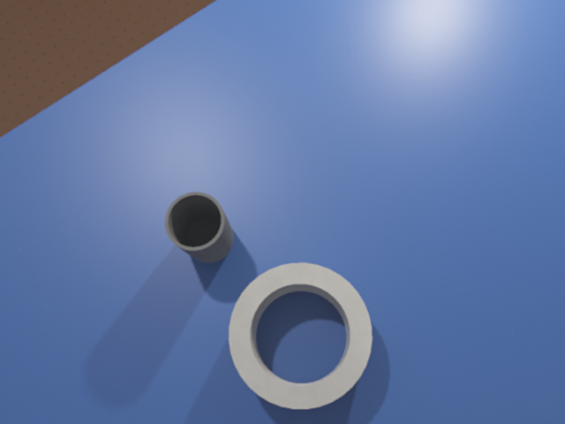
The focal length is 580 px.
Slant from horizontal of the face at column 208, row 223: 0 degrees
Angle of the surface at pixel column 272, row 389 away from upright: 90 degrees
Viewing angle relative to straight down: 15 degrees
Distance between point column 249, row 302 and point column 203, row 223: 4 in
